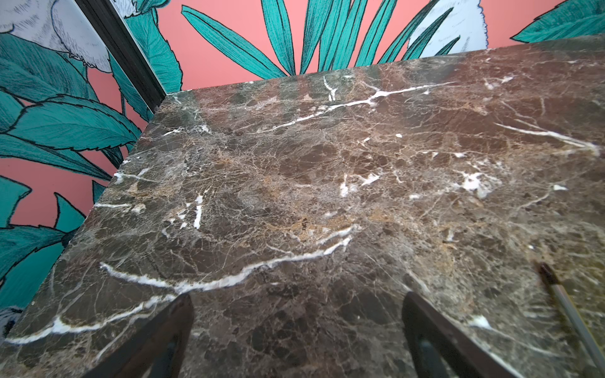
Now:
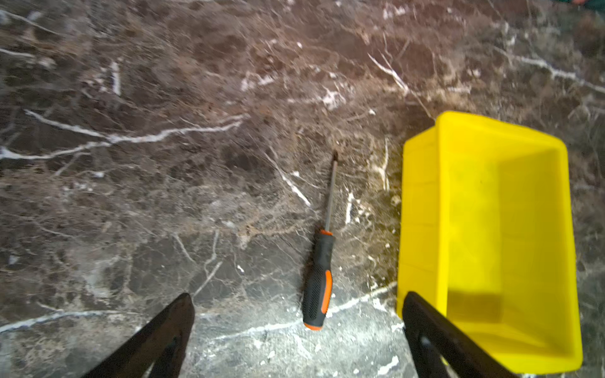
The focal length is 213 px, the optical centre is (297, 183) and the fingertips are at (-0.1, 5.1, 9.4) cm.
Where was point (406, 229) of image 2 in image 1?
out of view
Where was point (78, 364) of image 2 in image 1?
out of view
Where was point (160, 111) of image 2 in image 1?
[242, 240]
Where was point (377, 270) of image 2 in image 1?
out of view
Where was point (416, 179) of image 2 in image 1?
out of view
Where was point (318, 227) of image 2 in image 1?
out of view
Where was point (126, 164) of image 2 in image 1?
[191, 329]
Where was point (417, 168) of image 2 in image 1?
out of view
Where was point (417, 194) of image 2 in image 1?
out of view
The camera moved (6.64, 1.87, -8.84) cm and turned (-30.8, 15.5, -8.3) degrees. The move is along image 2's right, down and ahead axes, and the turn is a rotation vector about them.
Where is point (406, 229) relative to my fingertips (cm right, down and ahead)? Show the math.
In image 1: out of view, so can't triangulate
Depth ≈ 26.9 cm
Right of the camera ≈ 13.9 cm
Down from the camera ≈ 5.4 cm
Offset = (right, down, depth) - fingertips = (13.9, 5.4, 26.9) - (-0.1, 5.1, 9.4) = (14.0, 0.3, 17.5) cm
Between the fingers? no
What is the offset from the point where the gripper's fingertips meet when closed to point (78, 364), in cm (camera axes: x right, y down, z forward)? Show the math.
In image 1: out of view, so can't triangulate
Depth ≈ 20.8 cm
Right of the camera ≈ -21.4 cm
Down from the camera ≈ 16.7 cm
Offset = (right, down, depth) - fingertips = (-21.4, 16.7, 20.8) - (-0.1, 5.1, 9.4) = (-21.3, 11.6, 11.4) cm
Between the fingers? no
